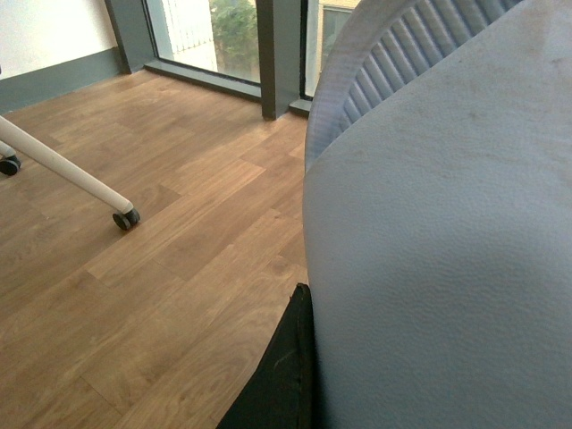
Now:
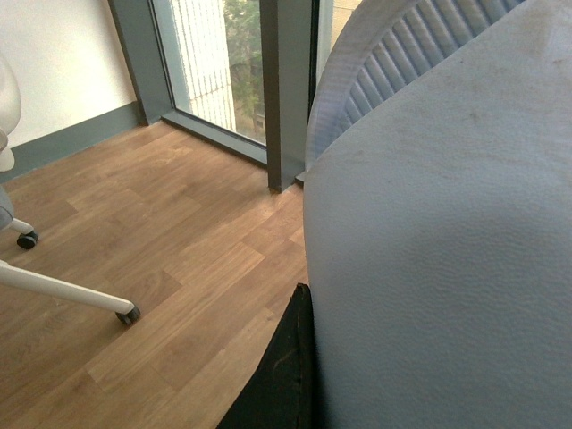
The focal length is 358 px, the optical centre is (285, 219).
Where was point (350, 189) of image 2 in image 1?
moved
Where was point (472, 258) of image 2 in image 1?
moved
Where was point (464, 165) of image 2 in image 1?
moved
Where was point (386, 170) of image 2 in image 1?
moved
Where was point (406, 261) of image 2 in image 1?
moved
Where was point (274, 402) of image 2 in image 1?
on the gripper
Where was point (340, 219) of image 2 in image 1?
moved
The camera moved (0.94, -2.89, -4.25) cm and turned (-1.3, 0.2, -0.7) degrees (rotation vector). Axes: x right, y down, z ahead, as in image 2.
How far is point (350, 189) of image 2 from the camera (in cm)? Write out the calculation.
Same point in image 1: it moved, so can't triangulate
Depth ≈ 7.8 cm
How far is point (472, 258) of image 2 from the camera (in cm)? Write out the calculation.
Same point in image 1: it moved, so can't triangulate
Depth ≈ 6.5 cm
